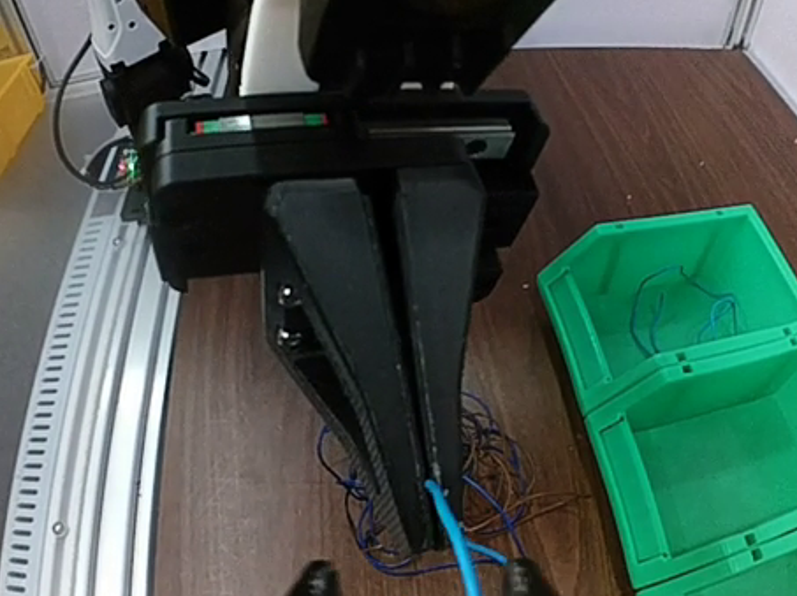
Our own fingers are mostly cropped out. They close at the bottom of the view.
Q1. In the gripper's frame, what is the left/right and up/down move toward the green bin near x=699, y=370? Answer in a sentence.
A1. The sideways and vertical offset from the gripper's axis to the green bin near x=699, y=370 is 0.176 m right and 0.104 m down.

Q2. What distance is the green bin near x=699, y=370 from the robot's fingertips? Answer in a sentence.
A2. The green bin near x=699, y=370 lies roughly 0.301 m from the fingertips.

